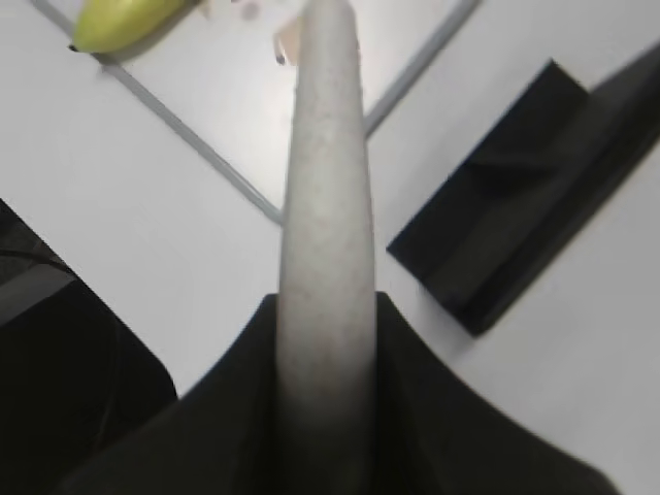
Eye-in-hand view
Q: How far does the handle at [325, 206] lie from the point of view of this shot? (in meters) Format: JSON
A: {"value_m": 0.091}
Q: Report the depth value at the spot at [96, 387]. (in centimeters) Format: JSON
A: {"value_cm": 51.8}
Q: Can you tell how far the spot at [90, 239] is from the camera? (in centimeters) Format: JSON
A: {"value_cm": 35.0}
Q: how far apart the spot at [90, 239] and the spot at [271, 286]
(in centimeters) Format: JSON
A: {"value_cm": 13.0}
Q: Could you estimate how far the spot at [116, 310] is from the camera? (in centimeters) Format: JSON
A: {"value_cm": 34.9}
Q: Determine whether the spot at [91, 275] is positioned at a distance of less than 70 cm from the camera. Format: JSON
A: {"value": true}
